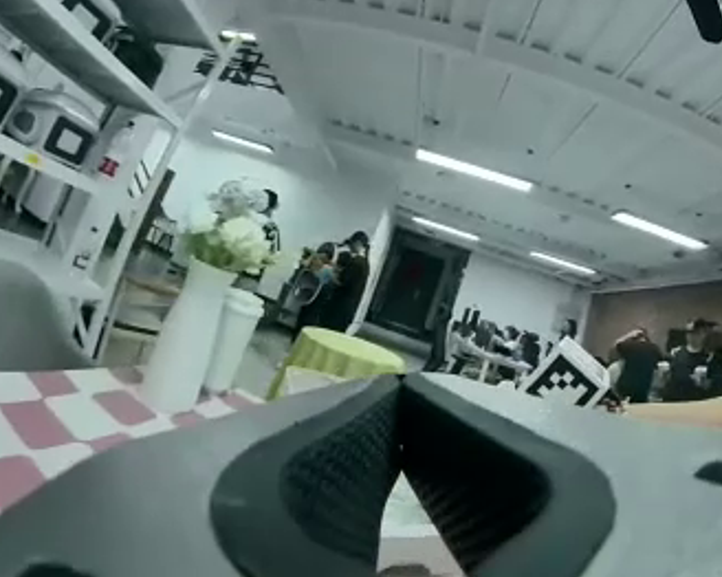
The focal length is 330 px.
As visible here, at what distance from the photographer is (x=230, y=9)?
5.627 ft

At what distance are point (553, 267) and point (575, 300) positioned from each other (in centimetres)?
61.4

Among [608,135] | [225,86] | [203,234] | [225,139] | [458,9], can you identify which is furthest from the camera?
[225,139]

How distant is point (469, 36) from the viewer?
177.5cm

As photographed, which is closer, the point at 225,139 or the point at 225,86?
the point at 225,86

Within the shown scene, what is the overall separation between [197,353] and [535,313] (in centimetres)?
503.0

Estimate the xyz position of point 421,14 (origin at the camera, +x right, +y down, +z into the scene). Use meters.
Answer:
(0.401, -1.917, 1.809)

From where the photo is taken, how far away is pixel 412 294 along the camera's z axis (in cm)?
563.9

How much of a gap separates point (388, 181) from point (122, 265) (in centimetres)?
384.1

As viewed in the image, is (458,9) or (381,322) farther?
(381,322)

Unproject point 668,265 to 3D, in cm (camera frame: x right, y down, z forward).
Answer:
(453.1, -11.4, 381.1)

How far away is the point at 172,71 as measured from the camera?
1.51m

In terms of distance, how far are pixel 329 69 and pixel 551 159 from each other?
2587mm

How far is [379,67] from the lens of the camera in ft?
8.58

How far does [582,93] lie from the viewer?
169.7 cm

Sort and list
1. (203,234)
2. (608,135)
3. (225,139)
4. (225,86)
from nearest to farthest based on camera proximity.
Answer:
(203,234) < (608,135) < (225,86) < (225,139)

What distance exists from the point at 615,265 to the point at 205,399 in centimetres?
574.9

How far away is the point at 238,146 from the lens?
16.767ft

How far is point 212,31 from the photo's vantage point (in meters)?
1.24

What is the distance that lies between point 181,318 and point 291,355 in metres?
1.40

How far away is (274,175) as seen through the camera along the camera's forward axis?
491.7 cm

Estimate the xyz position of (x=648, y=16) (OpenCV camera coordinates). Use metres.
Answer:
(1.639, -1.466, 1.067)

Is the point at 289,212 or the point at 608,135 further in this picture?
the point at 289,212
